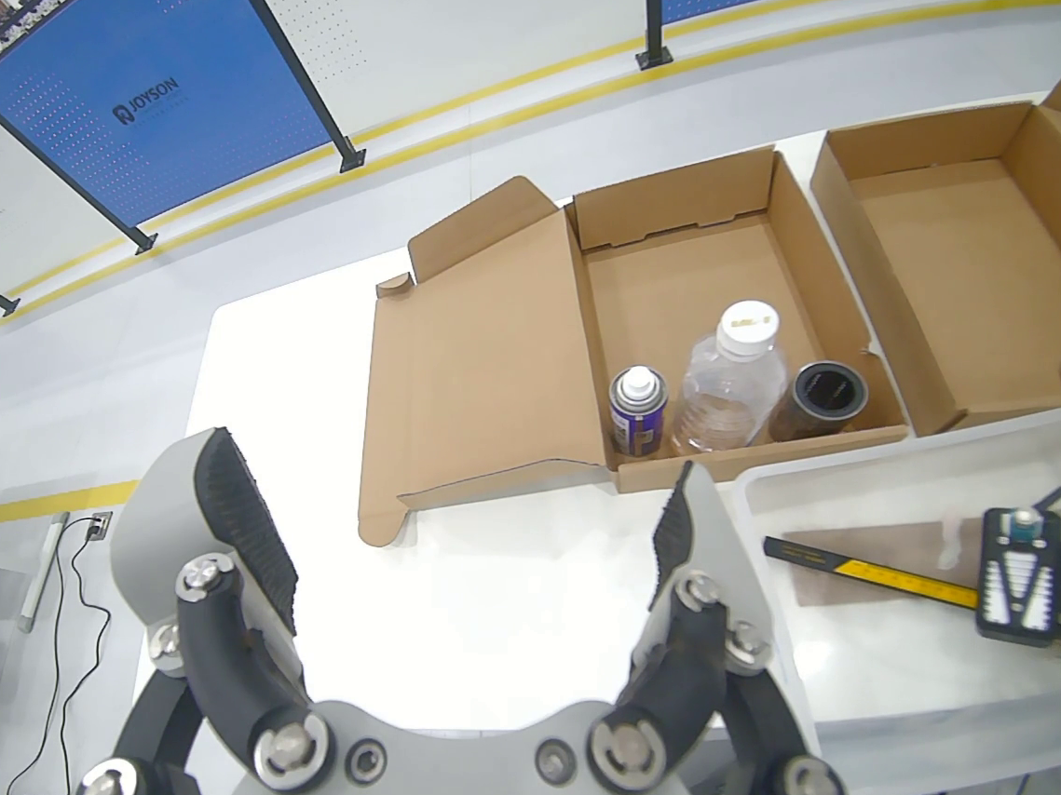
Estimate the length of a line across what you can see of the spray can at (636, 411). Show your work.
Real span ≈ 4.1 cm
Edge pixels: (611, 411), (664, 411)
Span in pixels = 664 - 611 = 53 px
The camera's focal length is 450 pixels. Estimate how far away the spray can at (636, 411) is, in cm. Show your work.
Distance from the camera = focal length × real span / span in pixels = 450 × 4.1 / 53 = 34.8 cm
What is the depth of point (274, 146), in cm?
223.4
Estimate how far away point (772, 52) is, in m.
1.684
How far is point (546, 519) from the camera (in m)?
0.428
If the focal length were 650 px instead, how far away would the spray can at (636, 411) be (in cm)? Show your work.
Distance from the camera = focal length × real span / span in pixels = 650 × 4.1 / 53 = 50.3 cm
